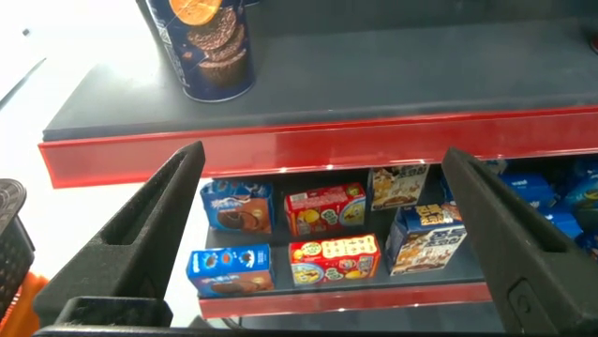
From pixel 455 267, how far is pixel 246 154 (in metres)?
0.489

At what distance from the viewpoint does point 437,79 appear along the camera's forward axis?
0.266m

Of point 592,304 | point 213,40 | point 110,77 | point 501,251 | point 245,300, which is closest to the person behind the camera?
point 592,304

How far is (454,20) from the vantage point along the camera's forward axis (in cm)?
33.8

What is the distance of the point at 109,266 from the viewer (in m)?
0.072

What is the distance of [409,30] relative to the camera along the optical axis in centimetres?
33.0

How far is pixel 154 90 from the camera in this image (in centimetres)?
26.4

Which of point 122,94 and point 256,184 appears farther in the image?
point 256,184

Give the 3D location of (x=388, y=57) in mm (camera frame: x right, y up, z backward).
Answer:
(86, 106, -293)

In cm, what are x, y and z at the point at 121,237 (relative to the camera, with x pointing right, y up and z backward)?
(-4.8, -1.9, -8.2)

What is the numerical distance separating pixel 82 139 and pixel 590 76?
422 mm

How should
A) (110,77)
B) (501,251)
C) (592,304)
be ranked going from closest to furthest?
(592,304) → (501,251) → (110,77)

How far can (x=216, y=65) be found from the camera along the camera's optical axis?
0.232m

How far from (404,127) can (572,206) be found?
57.2 cm

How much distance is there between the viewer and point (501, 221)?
3.47 inches

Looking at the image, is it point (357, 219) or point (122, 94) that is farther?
point (357, 219)

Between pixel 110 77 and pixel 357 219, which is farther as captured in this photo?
pixel 357 219

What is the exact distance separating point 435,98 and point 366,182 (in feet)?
1.141

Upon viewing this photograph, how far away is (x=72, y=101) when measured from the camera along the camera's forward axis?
10.01 inches

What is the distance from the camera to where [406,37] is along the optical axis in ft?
1.053

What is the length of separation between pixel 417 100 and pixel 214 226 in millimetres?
467

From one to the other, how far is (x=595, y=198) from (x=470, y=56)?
1.645 feet

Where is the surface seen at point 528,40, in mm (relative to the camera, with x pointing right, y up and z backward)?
(232, 129, -309)
